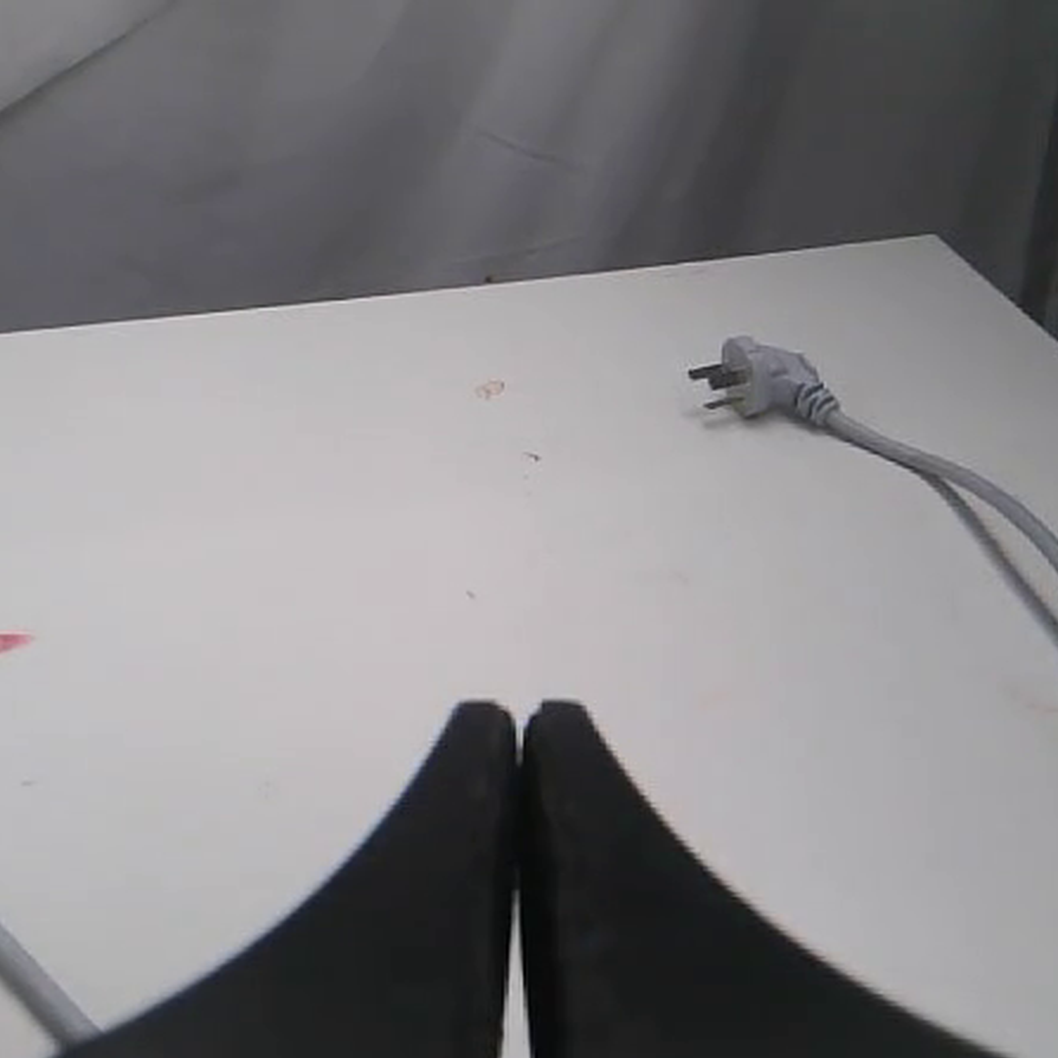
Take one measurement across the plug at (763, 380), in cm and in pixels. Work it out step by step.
Physical size ≈ 5.8 cm
Edge pixels: (703, 367), (834, 396)
Size in pixels = √((834 − 703)² + (396 − 367)²) = 134 px
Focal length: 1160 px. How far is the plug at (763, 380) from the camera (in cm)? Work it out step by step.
Distance from the camera = focal length × physical size ÷ size in pixels = 1160 × 5.8 ÷ 134 = 50.2 cm
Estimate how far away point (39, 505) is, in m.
0.507
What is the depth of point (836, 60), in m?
0.901
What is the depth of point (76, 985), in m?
0.306
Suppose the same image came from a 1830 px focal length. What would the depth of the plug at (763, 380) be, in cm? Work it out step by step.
Distance from the camera = focal length × physical size ÷ size in pixels = 1830 × 5.8 ÷ 134 = 79.2 cm
